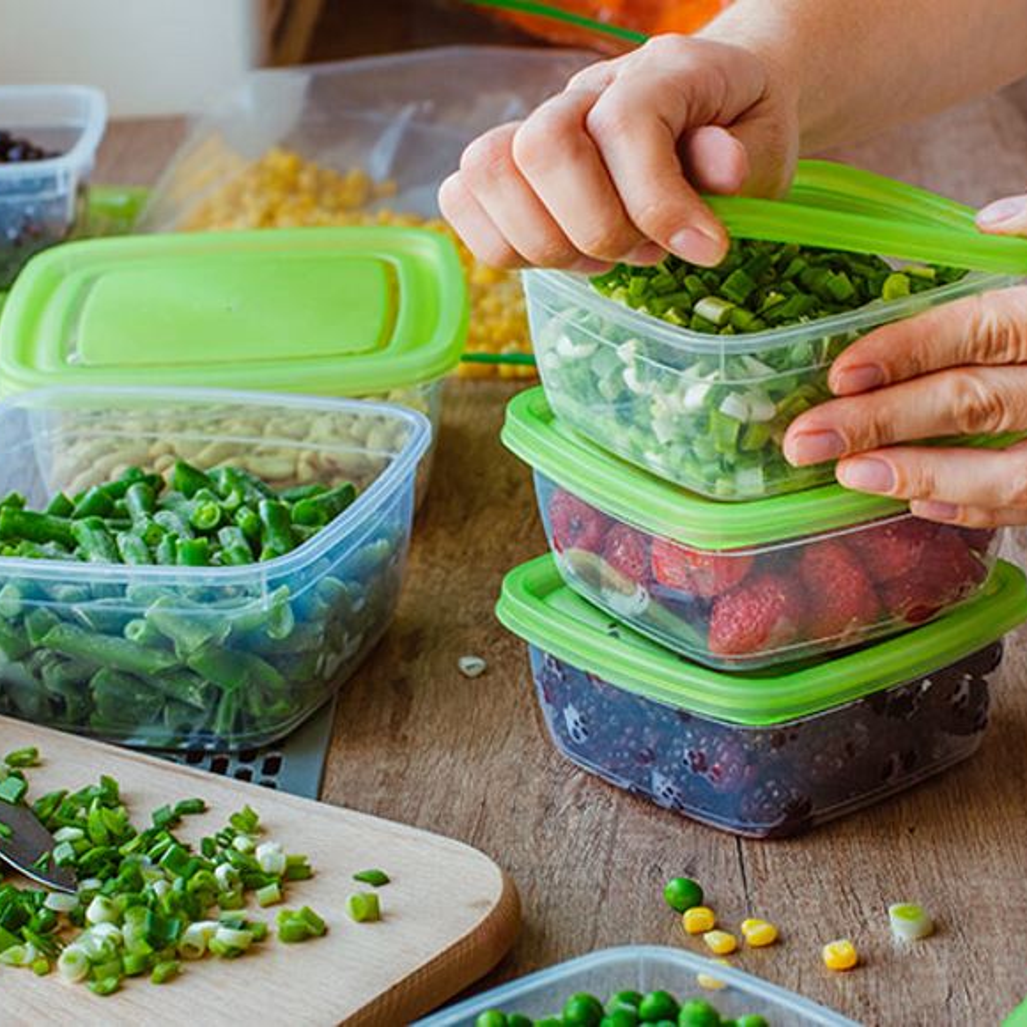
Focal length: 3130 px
Please, the length of the food storage lid seen at column 769, row 687?
a. 29.1 cm
b. 4.1 cm
c. 15.1 cm
d. 7.8 cm

c. 15.1 cm

Next: overall length of the container with blackberries seen at column 749, row 634.
a. 8.4 cm
b. 14.4 cm

b. 14.4 cm

Measure the straight-line distance from the container with blackberries seen at column 749, row 634 to the clear plastic container seen at column 146, row 611.
a. 9.2 cm
b. 18.9 cm

b. 18.9 cm

